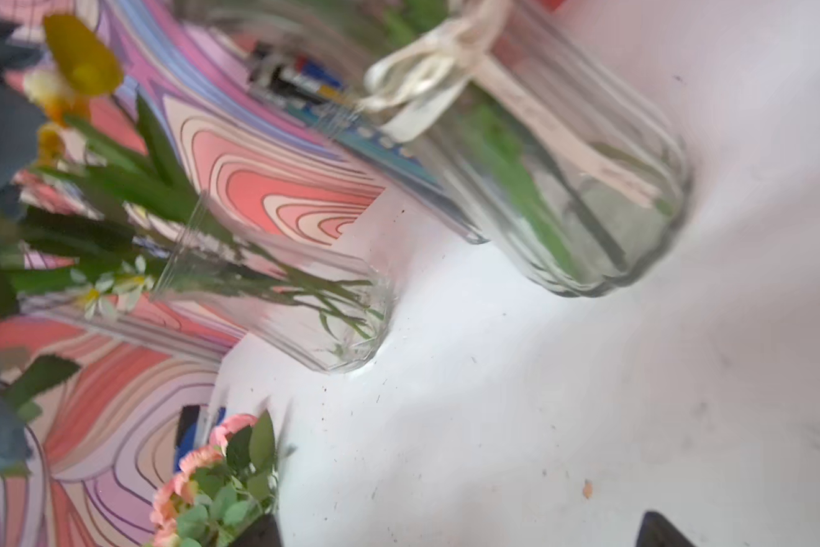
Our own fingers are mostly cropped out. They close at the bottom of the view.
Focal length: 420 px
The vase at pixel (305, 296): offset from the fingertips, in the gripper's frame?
left: 5.5 in, down: 3.0 in, forward: 10.5 in

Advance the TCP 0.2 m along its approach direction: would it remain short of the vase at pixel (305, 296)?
yes

